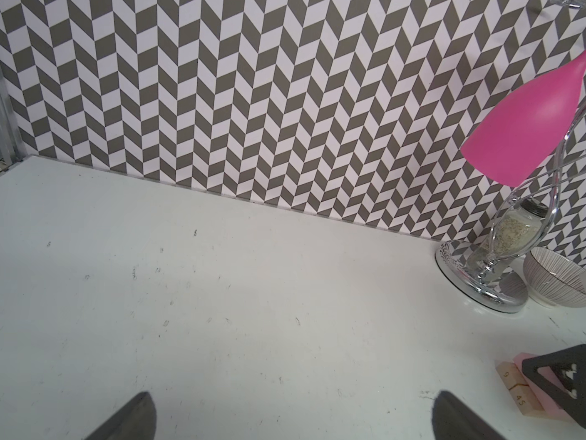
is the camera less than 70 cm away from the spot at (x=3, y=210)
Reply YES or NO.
YES

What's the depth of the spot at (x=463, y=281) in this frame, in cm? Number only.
43.7

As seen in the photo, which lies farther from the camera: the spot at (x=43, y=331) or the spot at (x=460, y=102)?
spot at (x=460, y=102)

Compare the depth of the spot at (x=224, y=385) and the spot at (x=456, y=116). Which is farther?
spot at (x=456, y=116)

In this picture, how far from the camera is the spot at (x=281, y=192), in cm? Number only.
49.6

